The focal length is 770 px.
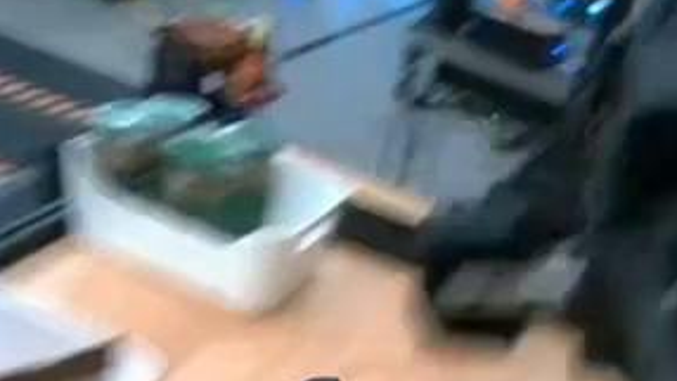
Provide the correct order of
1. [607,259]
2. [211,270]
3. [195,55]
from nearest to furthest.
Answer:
[607,259] < [211,270] < [195,55]

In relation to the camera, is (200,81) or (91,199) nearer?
(91,199)

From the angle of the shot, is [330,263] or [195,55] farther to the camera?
[195,55]

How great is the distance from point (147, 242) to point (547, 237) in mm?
454

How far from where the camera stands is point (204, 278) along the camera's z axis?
0.653 m

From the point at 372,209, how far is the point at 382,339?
0.750 feet

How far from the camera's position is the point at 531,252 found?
270 mm

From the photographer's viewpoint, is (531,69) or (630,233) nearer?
(630,233)

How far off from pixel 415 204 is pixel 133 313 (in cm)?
39.0

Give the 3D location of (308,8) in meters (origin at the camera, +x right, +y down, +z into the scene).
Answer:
(-0.138, -1.028, 4.681)

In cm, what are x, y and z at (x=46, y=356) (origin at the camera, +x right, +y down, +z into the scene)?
(-15.9, 9.3, 45.6)

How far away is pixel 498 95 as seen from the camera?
41.33 inches

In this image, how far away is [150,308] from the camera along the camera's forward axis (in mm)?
618

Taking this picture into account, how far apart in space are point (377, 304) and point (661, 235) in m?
0.467

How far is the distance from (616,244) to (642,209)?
0.021 metres

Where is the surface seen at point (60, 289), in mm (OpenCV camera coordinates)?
(-202, 76, 616)

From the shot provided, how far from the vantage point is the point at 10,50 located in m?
3.476

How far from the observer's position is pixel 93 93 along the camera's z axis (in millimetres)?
3304

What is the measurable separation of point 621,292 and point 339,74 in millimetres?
3753

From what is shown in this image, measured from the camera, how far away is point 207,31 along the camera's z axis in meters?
2.920

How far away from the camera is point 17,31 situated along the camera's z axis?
3.700 m

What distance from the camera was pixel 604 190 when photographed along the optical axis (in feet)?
0.876

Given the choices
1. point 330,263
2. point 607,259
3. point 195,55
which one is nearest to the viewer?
point 607,259
